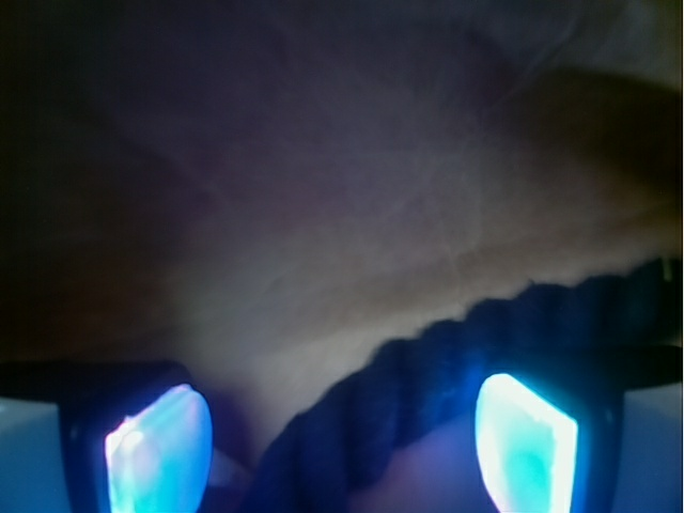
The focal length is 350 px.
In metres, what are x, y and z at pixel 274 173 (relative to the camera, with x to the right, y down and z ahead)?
(-0.012, -0.021, 0.083)

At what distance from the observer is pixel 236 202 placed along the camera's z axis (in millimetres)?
83

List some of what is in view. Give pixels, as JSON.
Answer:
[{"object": "rope", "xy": [449, 369]}]

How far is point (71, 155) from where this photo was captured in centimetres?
8.2

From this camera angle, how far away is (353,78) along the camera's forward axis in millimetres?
80

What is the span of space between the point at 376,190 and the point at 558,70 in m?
0.05

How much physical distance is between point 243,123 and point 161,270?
0.130ft

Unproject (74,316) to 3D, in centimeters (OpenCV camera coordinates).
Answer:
(-6.1, 1.4, 8.3)

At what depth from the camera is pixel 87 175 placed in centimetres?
8.2

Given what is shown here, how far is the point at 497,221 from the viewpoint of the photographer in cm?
8.0

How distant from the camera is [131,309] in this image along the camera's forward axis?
0.08m

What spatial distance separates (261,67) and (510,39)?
59 mm

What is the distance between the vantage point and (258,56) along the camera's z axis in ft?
0.26

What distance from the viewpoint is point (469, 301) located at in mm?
80

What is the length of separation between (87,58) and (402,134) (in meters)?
0.08
